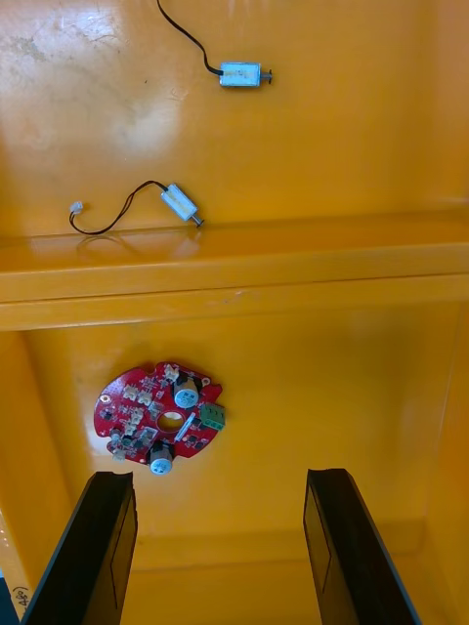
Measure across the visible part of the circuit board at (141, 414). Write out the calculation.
Real size ≈ 8.6 cm
Edge pixels: (94, 421), (215, 404)
Size in pixels = √((215 − 94)² + (421 − 404)²) = 122 px
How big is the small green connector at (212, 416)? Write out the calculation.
Real size ≈ 1.6 cm
Edge pixels: (212, 404), (212, 428)
Size in pixels = 428 − 404 = 24 px
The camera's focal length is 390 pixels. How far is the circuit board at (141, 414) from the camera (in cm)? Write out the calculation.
Depth = focal length × real size / size in pixels = 390 × 8.6 / 122 = 27.5 cm
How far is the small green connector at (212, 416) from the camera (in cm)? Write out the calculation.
Depth = focal length × real size / size in pixels = 390 × 1.6 / 24 = 26.0 cm
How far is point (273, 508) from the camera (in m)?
0.321
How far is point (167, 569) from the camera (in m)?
0.345
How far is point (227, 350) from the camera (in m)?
0.267
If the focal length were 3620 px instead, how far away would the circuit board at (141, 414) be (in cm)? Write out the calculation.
Depth = focal length × real size / size in pixels = 3620 × 8.6 / 122 = 255.2 cm
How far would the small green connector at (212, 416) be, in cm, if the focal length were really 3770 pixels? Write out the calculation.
Depth = focal length × real size / size in pixels = 3770 × 1.6 / 24 = 251.3 cm
